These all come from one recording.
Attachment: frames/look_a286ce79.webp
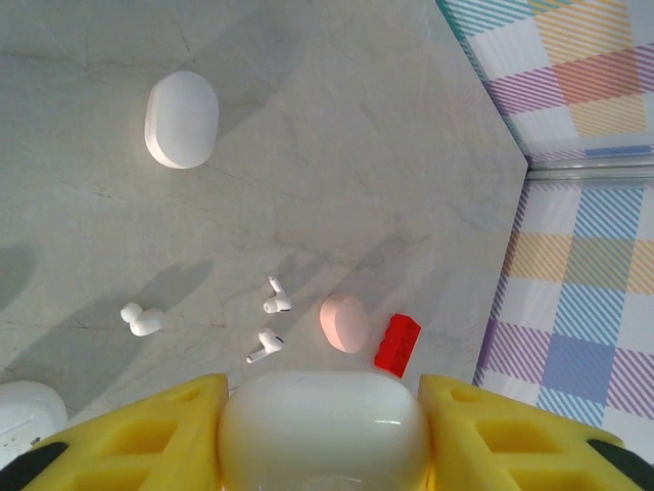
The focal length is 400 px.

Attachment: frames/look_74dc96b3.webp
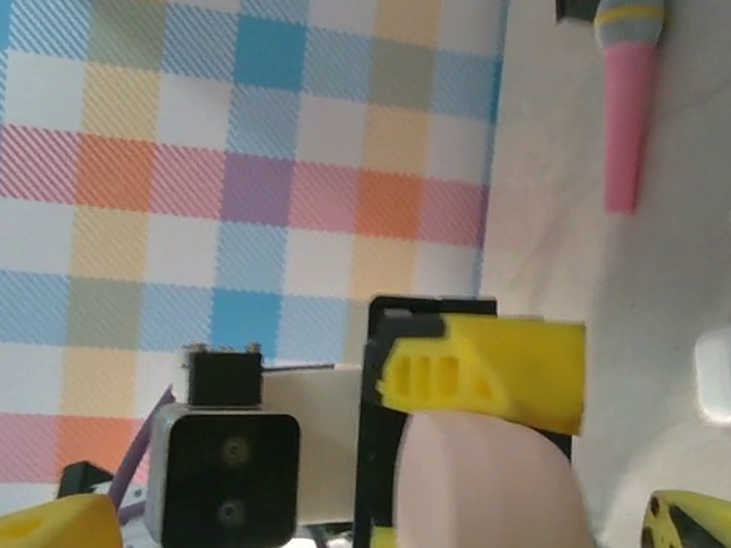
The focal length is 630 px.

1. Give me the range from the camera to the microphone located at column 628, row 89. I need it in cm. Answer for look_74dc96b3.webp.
49.0
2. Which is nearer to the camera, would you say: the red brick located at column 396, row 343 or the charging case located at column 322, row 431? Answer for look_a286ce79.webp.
charging case
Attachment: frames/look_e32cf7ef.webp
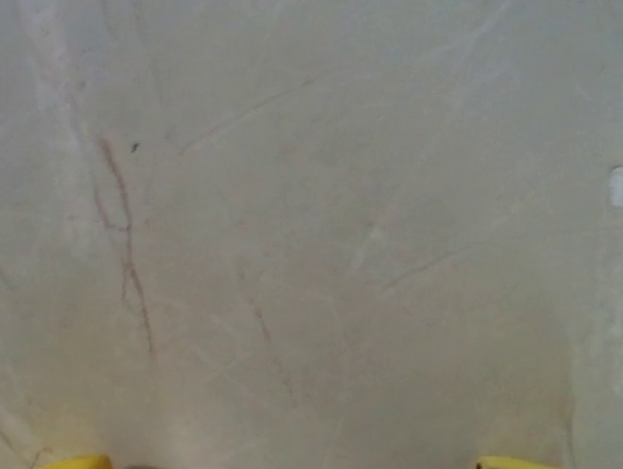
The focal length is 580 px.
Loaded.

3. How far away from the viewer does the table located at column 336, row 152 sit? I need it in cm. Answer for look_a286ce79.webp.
37.5
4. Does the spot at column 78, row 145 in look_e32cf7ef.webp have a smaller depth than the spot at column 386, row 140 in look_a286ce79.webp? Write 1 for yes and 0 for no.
1
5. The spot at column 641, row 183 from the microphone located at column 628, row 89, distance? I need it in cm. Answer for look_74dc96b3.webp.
7.5
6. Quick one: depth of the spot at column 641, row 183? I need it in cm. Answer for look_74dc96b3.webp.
50.4
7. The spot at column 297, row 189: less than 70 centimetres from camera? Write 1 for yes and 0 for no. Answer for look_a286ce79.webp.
1
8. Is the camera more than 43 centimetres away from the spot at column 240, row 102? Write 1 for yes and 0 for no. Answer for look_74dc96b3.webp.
1
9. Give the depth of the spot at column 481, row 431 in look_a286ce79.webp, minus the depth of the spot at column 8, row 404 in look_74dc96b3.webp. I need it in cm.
-69.4
